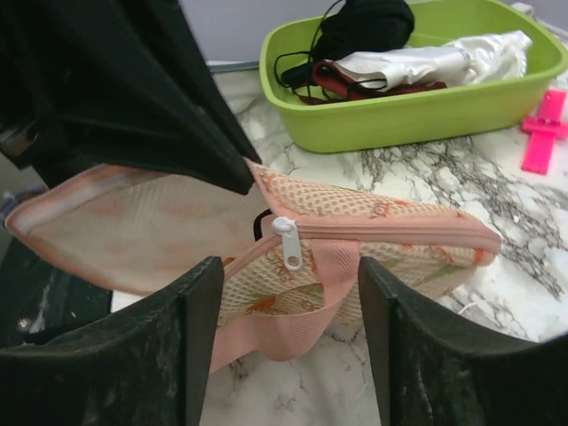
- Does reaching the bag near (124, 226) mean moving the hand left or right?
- Left
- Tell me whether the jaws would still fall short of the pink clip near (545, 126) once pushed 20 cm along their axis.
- Yes
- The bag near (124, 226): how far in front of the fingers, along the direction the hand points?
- 2.9 cm
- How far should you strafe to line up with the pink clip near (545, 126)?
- 29.1 cm right
